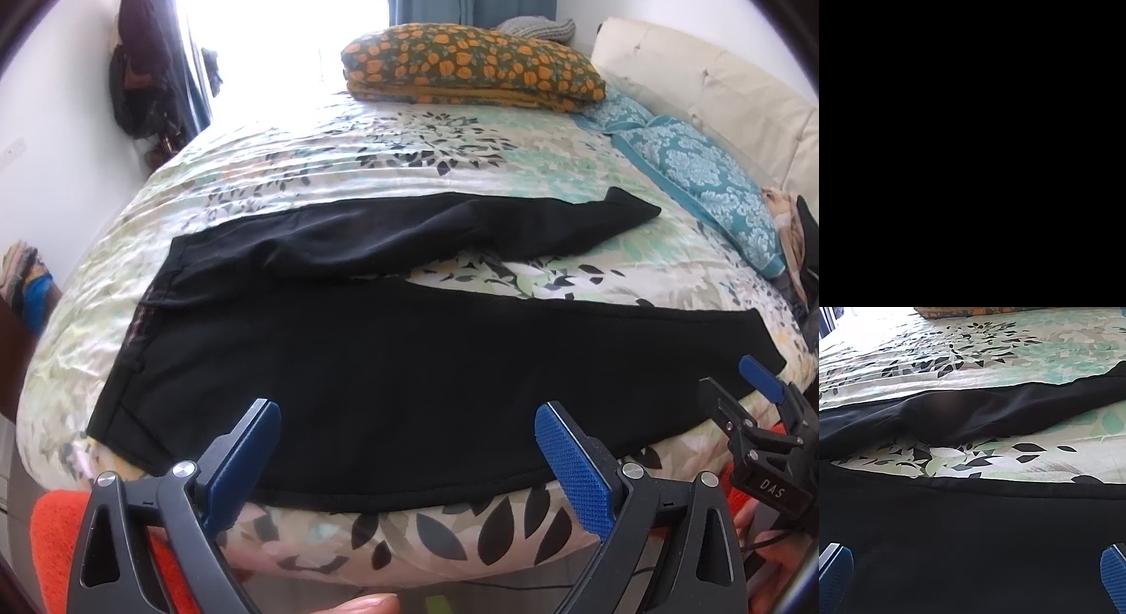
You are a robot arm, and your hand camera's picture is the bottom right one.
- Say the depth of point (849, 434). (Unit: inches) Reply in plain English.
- From the lens, point (849, 434) is about 14.9 inches away.
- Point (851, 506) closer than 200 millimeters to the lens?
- nope
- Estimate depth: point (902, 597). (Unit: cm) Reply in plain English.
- The depth of point (902, 597) is 20.6 centimeters.
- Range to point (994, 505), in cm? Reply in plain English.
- From the lens, point (994, 505) is about 26.5 centimeters away.
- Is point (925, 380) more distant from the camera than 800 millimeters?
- nope
